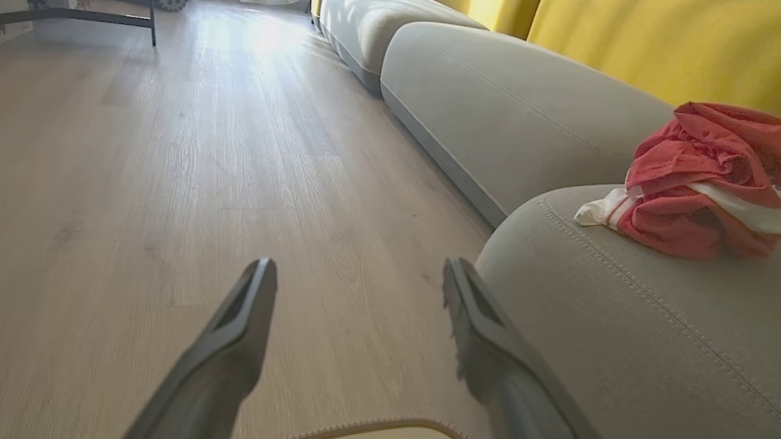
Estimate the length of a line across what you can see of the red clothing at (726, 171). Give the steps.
True size: about 17.1 cm
Opposite edges: (709, 259), (740, 107)
Apparent size = sqrt((740 - 709)^2 + (259 - 107)^2) = 155 px
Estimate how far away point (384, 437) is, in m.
0.464
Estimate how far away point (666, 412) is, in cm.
38.4
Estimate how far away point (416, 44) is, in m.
1.470
